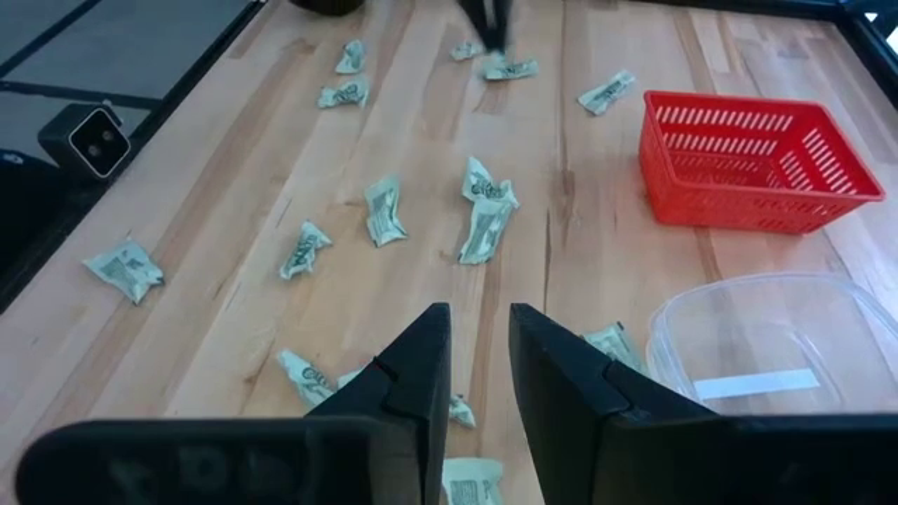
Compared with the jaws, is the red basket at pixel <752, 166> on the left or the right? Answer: My answer: right.
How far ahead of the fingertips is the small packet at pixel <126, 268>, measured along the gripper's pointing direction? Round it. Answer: It's 20 cm.
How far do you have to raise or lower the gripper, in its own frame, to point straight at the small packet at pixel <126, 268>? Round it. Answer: You'd move 7 cm down.
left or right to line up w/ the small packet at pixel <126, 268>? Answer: My answer: left.
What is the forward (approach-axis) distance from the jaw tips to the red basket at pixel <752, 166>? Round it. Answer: About 32 cm, forward only.
